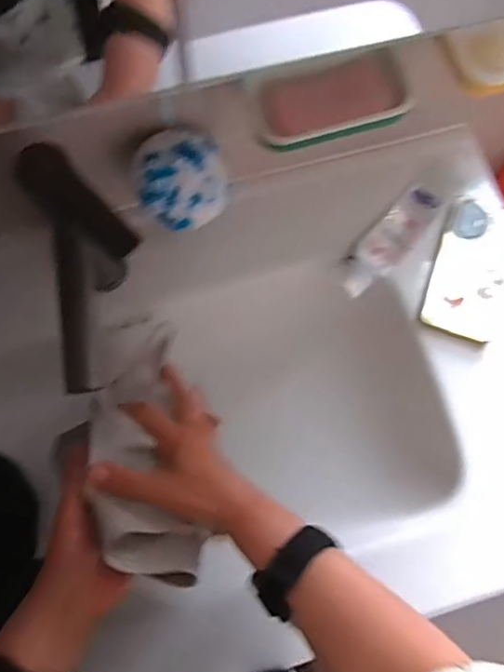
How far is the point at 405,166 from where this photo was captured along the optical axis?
23.90 inches

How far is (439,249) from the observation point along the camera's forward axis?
1.929 feet

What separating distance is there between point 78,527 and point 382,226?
1.400 feet

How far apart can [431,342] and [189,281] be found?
0.890 ft

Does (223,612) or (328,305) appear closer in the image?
(223,612)

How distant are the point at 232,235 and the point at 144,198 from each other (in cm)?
13.7

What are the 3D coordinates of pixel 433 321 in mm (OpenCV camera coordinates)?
(192, -15, 561)

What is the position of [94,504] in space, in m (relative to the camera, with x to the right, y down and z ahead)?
(-0.120, 0.128, 0.408)

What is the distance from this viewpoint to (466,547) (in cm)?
50.5

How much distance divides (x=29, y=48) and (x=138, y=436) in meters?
0.451

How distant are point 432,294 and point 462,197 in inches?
4.72

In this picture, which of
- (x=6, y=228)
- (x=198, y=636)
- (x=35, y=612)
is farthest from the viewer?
(x=6, y=228)

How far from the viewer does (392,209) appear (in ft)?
1.972

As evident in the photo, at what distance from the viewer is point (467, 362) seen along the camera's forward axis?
1.828 ft

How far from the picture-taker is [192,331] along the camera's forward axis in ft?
2.020

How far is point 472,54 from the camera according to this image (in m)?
0.451

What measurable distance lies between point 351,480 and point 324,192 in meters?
0.329

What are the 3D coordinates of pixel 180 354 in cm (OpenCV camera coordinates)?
(-8.2, 2.1, 61.7)

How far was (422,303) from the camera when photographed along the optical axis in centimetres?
56.8

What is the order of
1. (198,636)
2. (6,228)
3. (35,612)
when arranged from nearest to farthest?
(35,612)
(198,636)
(6,228)

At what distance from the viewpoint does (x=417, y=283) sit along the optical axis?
0.575 m

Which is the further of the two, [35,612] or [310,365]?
[310,365]

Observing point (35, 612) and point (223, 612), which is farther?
point (223, 612)
